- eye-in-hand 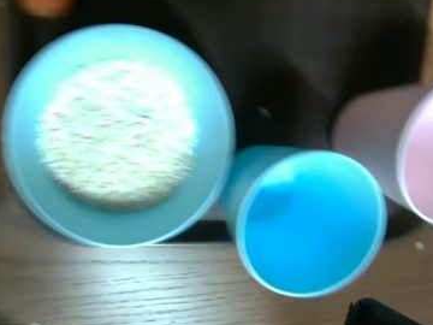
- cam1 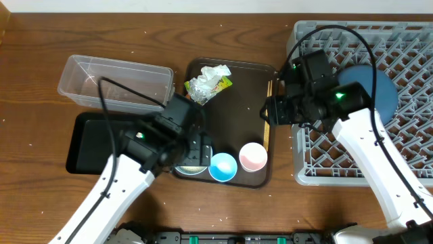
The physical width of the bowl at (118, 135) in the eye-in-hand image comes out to 12.1 cm.
